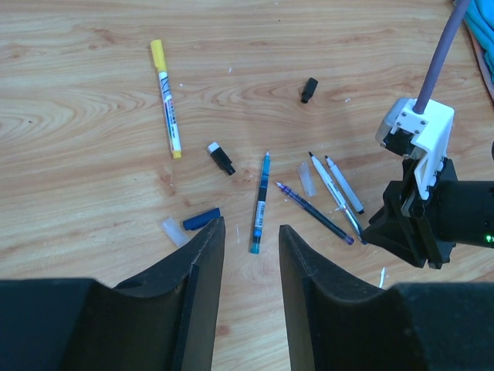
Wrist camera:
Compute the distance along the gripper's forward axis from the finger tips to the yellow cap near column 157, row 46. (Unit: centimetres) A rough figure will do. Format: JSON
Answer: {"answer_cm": 26}
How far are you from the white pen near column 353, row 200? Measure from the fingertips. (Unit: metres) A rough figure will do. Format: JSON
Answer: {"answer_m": 0.27}
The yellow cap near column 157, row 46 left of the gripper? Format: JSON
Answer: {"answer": true}
